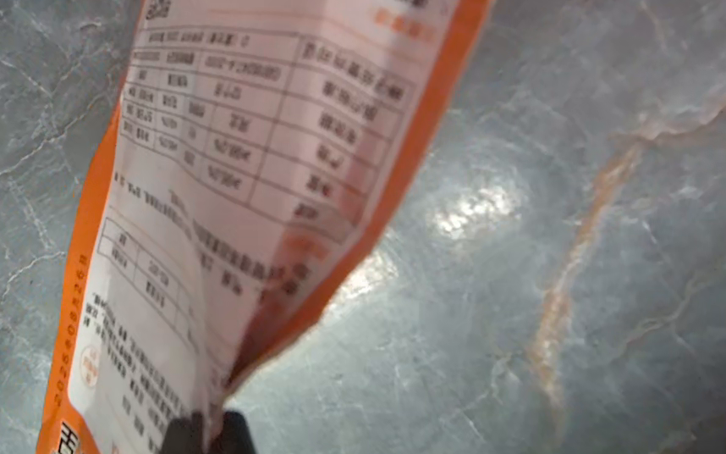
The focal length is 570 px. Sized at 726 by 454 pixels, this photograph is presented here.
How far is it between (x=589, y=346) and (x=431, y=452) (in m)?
0.056

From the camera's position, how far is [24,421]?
18.7cm

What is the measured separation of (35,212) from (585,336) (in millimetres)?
172

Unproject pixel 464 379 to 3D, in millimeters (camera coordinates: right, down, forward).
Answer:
(28, 42, 200)

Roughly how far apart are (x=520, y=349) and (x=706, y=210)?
62 millimetres

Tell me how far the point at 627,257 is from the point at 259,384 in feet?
0.374

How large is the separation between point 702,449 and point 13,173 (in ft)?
0.734

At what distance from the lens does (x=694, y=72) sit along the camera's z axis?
18.0 centimetres

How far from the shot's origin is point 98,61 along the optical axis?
0.154 metres

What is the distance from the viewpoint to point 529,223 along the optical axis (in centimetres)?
18.7

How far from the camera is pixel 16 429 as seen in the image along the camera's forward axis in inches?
7.40

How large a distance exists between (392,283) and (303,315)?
0.321 feet

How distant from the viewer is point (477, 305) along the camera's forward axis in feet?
0.635

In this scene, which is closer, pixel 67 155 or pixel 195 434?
pixel 195 434

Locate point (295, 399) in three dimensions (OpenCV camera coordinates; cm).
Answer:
(-2.4, 5.1, 19.6)

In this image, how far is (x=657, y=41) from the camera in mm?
176

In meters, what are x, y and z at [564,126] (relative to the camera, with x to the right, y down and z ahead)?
(0.054, -0.028, 0.180)

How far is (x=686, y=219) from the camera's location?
193 millimetres

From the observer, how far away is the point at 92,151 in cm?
16.2
